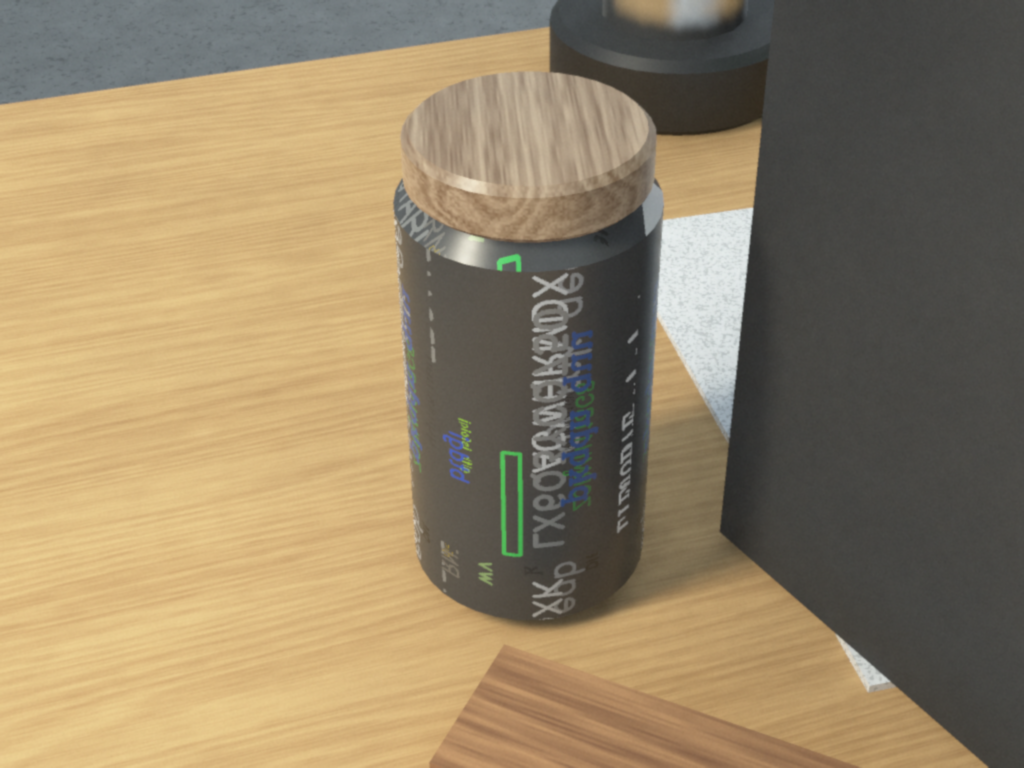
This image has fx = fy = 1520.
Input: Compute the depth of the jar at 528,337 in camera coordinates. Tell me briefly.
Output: Somewhere near 0.360 metres.
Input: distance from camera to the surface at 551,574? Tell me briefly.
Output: The surface at 551,574 sits about 0.409 metres away.
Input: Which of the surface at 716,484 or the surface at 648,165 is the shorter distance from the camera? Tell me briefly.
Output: The surface at 648,165 sits closer.
